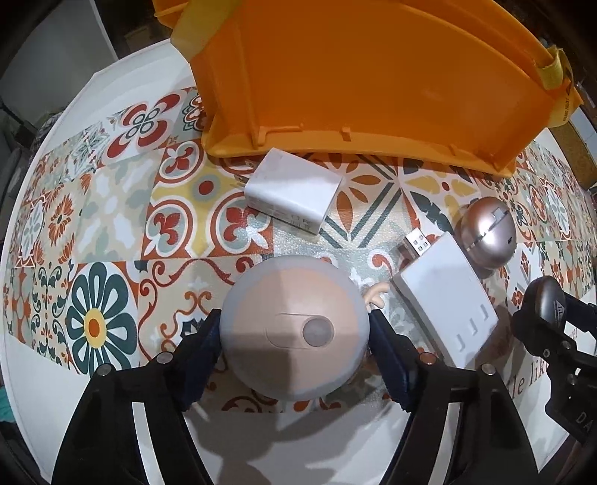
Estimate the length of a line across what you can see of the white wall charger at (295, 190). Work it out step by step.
Physical size ≈ 4.6 cm
Edge pixels: (253, 172), (330, 206)
Size in the image = sqrt((330 - 253)^2 + (206 - 172)^2) = 84 px
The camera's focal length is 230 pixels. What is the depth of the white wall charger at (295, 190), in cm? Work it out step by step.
Depth = focal length * physical size / size in the image = 230 * 4.6 / 84 = 12.6 cm
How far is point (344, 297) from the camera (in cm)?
9.5
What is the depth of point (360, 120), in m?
0.13
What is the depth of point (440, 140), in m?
0.14
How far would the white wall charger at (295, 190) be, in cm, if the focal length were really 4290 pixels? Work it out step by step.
Depth = focal length * physical size / size in the image = 4290 * 4.6 / 84 = 234.9 cm
